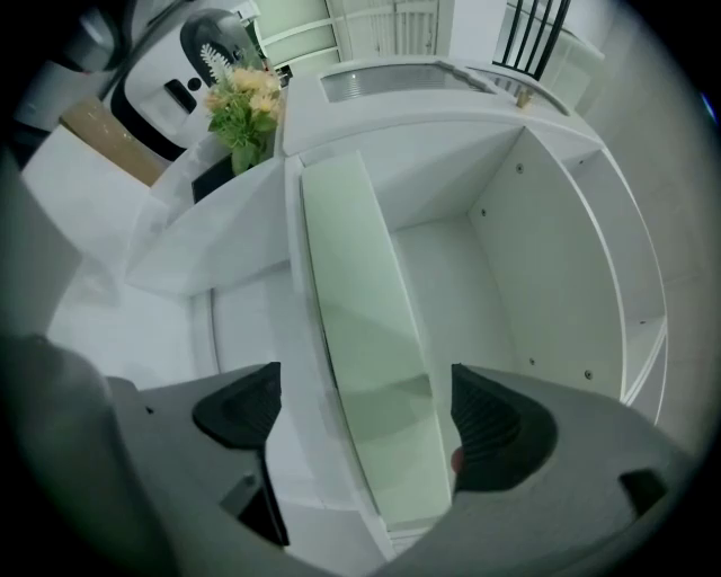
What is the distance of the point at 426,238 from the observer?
0.357m

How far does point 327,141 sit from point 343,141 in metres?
0.017

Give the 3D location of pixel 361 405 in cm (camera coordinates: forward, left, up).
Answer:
(8.8, 0.1, -7.2)

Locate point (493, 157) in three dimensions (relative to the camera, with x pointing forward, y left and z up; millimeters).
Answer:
(188, -206, 198)

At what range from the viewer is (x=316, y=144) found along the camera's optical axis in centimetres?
14.3

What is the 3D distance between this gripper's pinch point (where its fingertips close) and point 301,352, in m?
0.293

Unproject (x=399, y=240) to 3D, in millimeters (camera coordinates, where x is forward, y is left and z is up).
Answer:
(364, -82, 96)

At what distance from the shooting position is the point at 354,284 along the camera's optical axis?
104mm

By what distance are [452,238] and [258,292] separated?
19.17 inches

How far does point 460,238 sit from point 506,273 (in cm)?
12.5

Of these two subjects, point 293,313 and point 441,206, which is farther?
point 293,313

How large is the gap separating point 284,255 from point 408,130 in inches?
12.56

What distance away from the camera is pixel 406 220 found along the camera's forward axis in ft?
1.098

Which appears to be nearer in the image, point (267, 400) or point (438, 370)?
point (267, 400)

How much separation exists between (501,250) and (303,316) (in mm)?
367

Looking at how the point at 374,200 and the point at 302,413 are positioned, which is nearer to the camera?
the point at 374,200

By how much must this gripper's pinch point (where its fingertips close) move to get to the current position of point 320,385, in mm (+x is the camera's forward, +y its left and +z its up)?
(-8, 20, -13)

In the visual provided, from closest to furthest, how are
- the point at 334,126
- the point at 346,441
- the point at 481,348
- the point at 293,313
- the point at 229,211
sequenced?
the point at 346,441, the point at 334,126, the point at 229,211, the point at 481,348, the point at 293,313

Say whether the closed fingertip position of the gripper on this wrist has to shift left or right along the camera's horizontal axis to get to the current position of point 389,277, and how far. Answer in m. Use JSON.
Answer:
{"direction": "right", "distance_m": 0.023}

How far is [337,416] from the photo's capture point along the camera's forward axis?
0.300ft

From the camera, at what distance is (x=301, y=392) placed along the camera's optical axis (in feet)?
1.091

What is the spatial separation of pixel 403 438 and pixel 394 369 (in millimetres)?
45

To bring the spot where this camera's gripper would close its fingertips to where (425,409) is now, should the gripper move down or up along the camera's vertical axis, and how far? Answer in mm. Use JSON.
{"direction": "down", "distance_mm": 19}

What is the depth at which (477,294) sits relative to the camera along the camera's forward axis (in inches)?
12.53

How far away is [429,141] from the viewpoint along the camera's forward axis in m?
0.162

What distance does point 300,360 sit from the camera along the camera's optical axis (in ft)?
1.141

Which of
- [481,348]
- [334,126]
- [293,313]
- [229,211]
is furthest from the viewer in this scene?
[293,313]
